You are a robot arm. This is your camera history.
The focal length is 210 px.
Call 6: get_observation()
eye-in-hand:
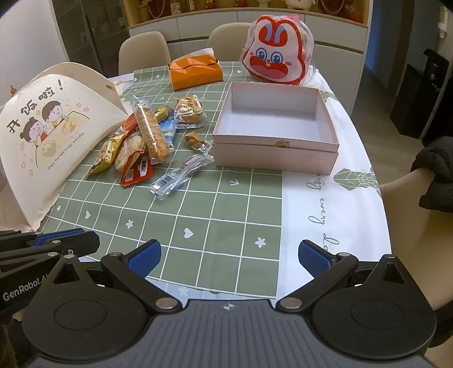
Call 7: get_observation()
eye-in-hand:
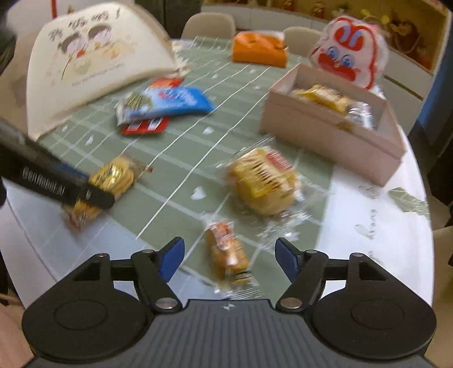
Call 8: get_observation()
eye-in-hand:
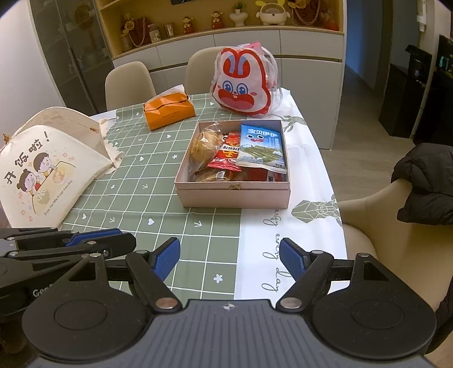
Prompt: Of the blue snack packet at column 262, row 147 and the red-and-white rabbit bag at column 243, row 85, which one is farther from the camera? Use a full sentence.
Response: Ranking the red-and-white rabbit bag at column 243, row 85 and the blue snack packet at column 262, row 147 by depth, the farther comes out as the red-and-white rabbit bag.

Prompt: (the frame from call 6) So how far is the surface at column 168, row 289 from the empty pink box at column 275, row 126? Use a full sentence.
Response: A straight line from the surface at column 168, row 289 to the empty pink box at column 275, row 126 would be 14.2 inches long.

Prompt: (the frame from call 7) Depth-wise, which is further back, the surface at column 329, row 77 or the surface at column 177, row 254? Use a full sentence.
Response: Comparing the surface at column 329, row 77 with the surface at column 177, row 254, the object at greater depth is the surface at column 329, row 77.

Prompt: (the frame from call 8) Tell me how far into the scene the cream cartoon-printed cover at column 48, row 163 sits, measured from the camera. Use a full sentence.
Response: The z-distance from the camera to the cream cartoon-printed cover at column 48, row 163 is 15.5 inches.

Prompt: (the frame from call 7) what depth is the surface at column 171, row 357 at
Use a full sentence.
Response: The range from the camera to the surface at column 171, row 357 is 1.4 inches.

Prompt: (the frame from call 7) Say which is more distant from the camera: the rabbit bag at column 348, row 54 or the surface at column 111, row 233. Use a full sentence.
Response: Measured from the camera, the farther of the rabbit bag at column 348, row 54 and the surface at column 111, row 233 is the rabbit bag at column 348, row 54.

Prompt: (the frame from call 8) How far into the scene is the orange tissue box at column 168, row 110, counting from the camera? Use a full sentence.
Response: The camera is separated from the orange tissue box at column 168, row 110 by 23.5 inches.

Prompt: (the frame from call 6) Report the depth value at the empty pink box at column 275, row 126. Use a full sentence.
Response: In camera coordinates, the empty pink box at column 275, row 126 has a depth of 16.5 inches.

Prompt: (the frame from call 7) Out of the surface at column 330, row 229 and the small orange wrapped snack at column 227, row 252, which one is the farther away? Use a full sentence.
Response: Depth comparison of the surface at column 330, row 229 and the small orange wrapped snack at column 227, row 252: the farther is the surface at column 330, row 229.

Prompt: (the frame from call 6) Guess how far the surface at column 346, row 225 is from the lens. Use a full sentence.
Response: The depth of the surface at column 346, row 225 is 10.7 inches.

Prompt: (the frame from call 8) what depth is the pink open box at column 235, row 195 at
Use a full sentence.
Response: The pink open box at column 235, row 195 lies at roughly 14.2 inches from the camera.

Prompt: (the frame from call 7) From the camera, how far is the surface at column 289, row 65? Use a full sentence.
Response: The camera is separated from the surface at column 289, row 65 by 20.8 inches.

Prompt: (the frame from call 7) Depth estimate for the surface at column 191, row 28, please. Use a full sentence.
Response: The range from the camera to the surface at column 191, row 28 is 44.7 inches.

